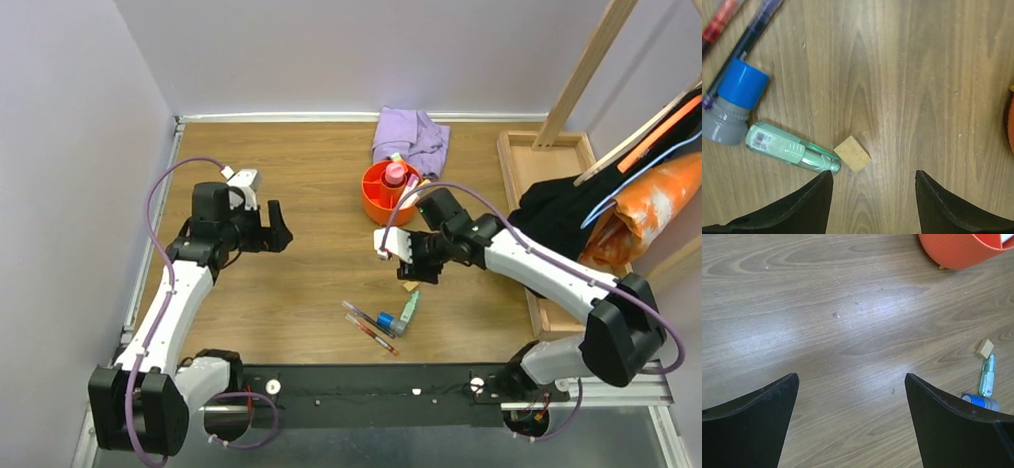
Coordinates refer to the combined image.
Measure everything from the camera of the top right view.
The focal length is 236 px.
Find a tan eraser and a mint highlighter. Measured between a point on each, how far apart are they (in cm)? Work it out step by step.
Tan eraser: pixel (852, 153), depth ≈ 22.1 cm
Mint highlighter: pixel (792, 147), depth ≈ 20.8 cm
Gap across the image ≈ 5.3 cm
Depth gap = 22.1 - 20.8 = 1.3 cm
Distance = √(gap across the image² + depth gap²) = √(5.3² + 1.3²) = 5.5 cm
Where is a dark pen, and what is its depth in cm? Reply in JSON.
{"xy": [750, 36], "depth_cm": 18.3}
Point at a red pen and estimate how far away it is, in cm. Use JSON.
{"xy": [714, 27], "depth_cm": 17.8}
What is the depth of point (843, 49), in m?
0.205
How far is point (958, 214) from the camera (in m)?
0.078
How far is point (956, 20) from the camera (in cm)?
21.6
